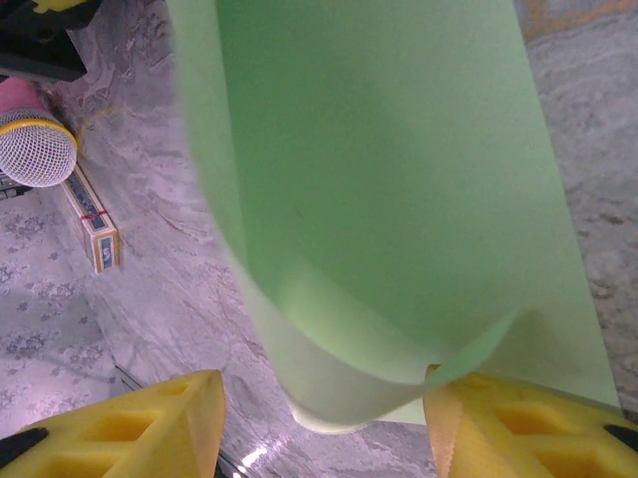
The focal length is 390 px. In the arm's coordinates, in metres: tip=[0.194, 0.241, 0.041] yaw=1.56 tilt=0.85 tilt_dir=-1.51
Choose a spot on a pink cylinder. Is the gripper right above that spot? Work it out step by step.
Pink cylinder: at (18, 94)
Going straight down, the gripper lands at: (388, 339)
Gap right in the image ≈ -0.324 m
Gap up in the image ≈ 0.039 m
Image right, in the arm's axes = (cos(yaw), sin(yaw)) = (cos(1.56), sin(1.56)) = (0.011, 1.000)
Image up, in the arm's axes = (-sin(yaw), cos(yaw)) = (-1.000, 0.011)
Move = gap right * image right + gap up * image up = -0.324 * (0.011, 1.000) + 0.039 * (-1.000, 0.011) = (-0.043, -0.324) m
Goal = tip + move = (0.194, 0.241) + (-0.043, -0.324) = (0.151, -0.083) m
Length of the move = sqrt((-0.043)^2 + (-0.324)^2) = 0.327 m
Lined up (within 0.02 m)? 0.327 >= 0.02, so no
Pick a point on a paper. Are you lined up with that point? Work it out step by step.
Paper: at (371, 148)
Going straight down, the gripper lands at: (388, 339)
Gap right in the image ≈ -0.011 m
Gap up in the image ≈ 0.051 m
Image right, in the arm's axes = (cos(yaw), sin(yaw)) = (cos(1.56), sin(1.56)) = (0.011, 1.000)
Image up, in the arm's axes = (-sin(yaw), cos(yaw)) = (-1.000, 0.011)
Move = gap right * image right + gap up * image up = -0.011 * (0.011, 1.000) + 0.051 * (-1.000, 0.011) = (-0.051, -0.010) m
Goal = tip + move = (0.194, 0.241) + (-0.051, -0.010) = (0.143, 0.231) m
Length of the move = sqrt((-0.051)^2 + (-0.010)^2) = 0.052 m
Lined up (within 0.02 m)? 0.052 >= 0.02, so no
